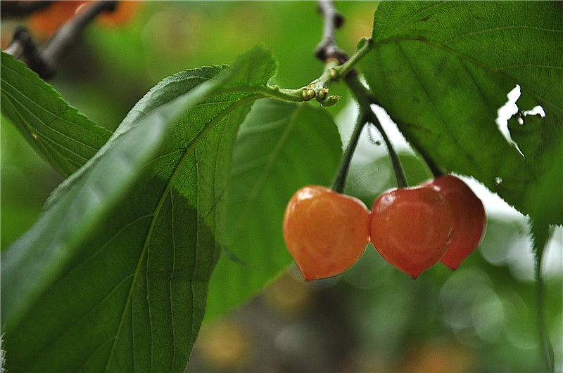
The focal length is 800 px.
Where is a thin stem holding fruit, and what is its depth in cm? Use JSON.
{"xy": [374, 120], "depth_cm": 16.5}
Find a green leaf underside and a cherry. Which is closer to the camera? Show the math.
Green leaf underside: pixel (267, 194), depth ~ 22.1 cm
Cherry: pixel (325, 231), depth ~ 15.4 cm
Comparison: 15.4 < 22.1
Closer: cherry
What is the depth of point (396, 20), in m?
0.158
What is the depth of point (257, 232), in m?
0.222
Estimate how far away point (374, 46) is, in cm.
16.3
